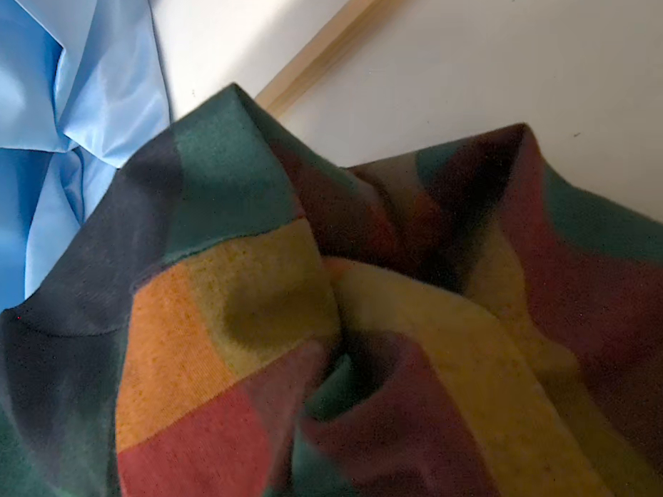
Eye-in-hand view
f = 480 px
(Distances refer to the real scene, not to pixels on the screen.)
**Question:** What's the straight distance from pixel (104, 139) over to pixel (168, 412)? Roughly is fine.
**Answer:** 28cm

**Question:** What's the straight distance from pixel (96, 147) over to pixel (629, 123)? Roughly is fine.
**Answer:** 32cm

**Question:** What's the straight distance from pixel (13, 99) over to pixel (171, 84)? Roughly is fine.
**Answer:** 13cm

